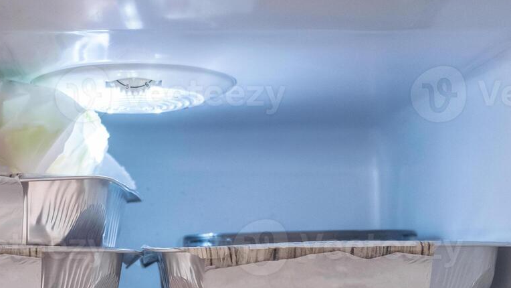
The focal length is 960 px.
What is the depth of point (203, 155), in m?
0.74
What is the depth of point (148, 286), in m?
0.74
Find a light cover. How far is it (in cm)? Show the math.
Position in the image: (138, 87)
Edge pixels: (34, 81), (231, 87)
Size in pixels = √((231 − 34)² + (87 − 81)²) = 197 px
Physical size ≈ 12.5 cm
Depth = focal length × physical size / size in pixels = 960 × 12.5 / 197 = 60.9 cm
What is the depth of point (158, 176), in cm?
74.5
